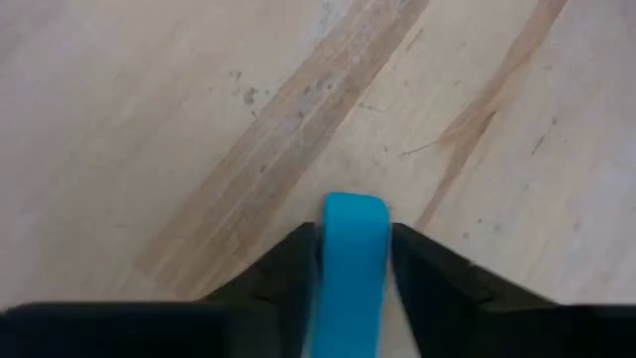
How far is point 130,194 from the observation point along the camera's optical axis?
79 millimetres

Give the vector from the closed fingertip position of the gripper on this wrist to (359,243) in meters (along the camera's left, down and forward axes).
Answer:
(0.000, -0.001, -0.018)

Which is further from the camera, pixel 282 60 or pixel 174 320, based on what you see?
pixel 282 60

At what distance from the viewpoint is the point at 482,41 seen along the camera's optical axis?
3.79 inches

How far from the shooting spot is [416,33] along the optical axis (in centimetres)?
9.3

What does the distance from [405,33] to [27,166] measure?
10.2cm

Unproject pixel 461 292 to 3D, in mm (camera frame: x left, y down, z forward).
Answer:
(-28, 22, 63)

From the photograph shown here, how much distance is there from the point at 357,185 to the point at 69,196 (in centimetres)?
7.1

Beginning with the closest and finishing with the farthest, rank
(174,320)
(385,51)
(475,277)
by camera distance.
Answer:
(174,320) → (475,277) → (385,51)

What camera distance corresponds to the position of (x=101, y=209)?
0.256 feet

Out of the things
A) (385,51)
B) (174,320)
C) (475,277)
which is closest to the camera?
(174,320)

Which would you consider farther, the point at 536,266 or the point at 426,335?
the point at 536,266

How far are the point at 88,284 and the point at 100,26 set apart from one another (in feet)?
0.206

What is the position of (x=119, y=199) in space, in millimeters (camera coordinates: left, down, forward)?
(49, 4, 79)

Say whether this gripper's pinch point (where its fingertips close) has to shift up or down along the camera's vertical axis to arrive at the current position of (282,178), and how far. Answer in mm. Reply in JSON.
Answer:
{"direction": "up", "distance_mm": 19}

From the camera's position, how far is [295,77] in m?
0.087

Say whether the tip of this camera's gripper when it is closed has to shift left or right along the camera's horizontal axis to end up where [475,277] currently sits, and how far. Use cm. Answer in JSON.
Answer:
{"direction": "right", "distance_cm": 2.2}

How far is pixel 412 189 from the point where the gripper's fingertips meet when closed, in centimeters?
2.8

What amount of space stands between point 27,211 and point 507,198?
0.127m

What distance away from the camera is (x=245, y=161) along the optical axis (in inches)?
3.31

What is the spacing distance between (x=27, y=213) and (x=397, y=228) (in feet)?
0.304

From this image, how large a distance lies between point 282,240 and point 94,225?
4.6cm

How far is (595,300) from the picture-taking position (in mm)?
102

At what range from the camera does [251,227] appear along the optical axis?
84mm

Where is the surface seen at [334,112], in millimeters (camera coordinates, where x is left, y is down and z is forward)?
(-4, -19, 88)

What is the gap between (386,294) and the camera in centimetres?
9.7

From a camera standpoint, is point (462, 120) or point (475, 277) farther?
point (462, 120)
